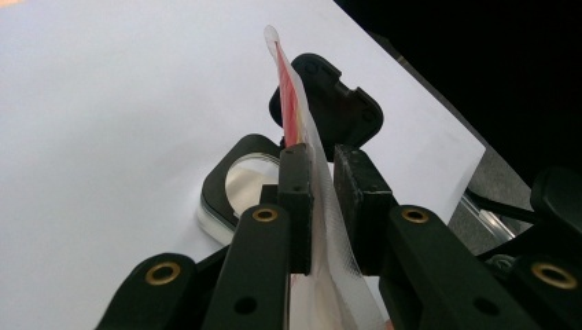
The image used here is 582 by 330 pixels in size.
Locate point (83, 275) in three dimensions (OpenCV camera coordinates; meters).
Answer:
(-0.164, 0.087, 0.233)

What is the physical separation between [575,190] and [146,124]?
480 mm

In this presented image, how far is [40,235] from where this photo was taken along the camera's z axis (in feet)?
0.76

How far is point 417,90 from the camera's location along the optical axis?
1.470 feet

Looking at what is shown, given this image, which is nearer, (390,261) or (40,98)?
(390,261)

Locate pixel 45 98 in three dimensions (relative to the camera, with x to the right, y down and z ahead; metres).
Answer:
(-0.224, -0.061, 0.271)

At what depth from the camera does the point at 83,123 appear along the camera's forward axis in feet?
0.90

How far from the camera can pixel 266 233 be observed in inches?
2.72

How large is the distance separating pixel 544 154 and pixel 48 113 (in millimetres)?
1431

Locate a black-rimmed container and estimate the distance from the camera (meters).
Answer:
(236, 180), 0.229 meters

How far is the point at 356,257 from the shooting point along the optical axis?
8.5 cm

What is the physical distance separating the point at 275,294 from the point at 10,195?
0.937 ft

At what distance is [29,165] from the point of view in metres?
0.25

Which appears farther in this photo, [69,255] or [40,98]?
[40,98]

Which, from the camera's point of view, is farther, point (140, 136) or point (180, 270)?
point (140, 136)

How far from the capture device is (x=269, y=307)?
5.0 cm

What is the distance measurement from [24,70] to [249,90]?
0.21 metres

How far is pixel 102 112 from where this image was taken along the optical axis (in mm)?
284
